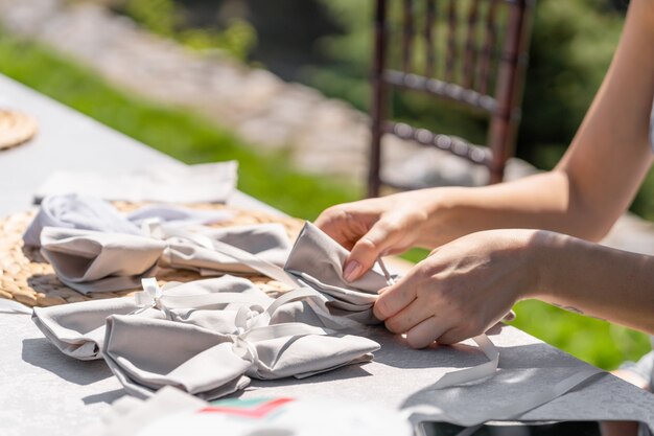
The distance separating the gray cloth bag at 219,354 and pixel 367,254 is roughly 0.7 ft.
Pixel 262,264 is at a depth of 4.3 ft.
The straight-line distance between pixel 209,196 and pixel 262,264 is 1.0 ft.
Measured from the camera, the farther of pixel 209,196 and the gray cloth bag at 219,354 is pixel 209,196.
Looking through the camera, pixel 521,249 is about 4.0 ft away.
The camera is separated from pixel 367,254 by 4.2 ft.
